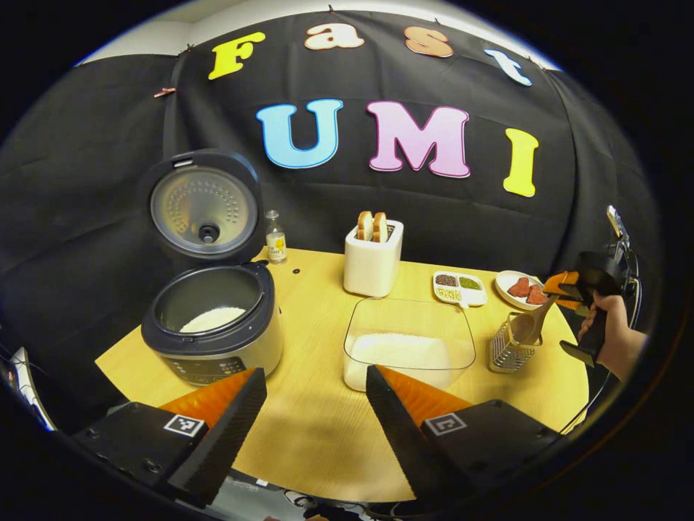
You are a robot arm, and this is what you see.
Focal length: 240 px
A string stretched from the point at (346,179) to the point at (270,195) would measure 31.2 centimeters.
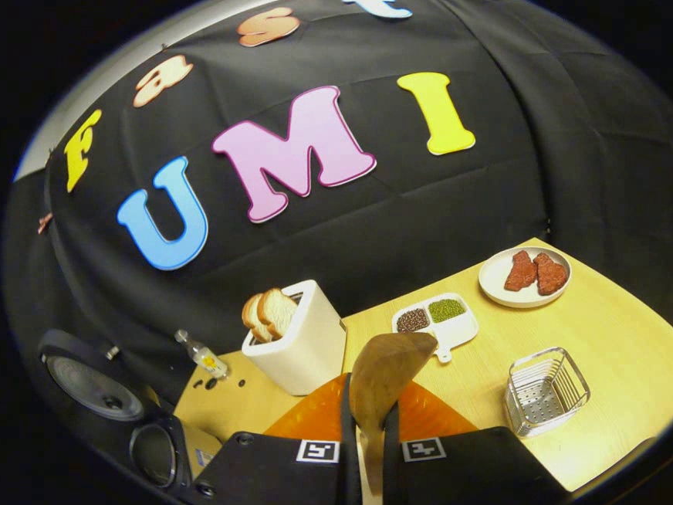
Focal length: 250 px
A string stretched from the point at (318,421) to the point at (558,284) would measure 49.6 centimeters.
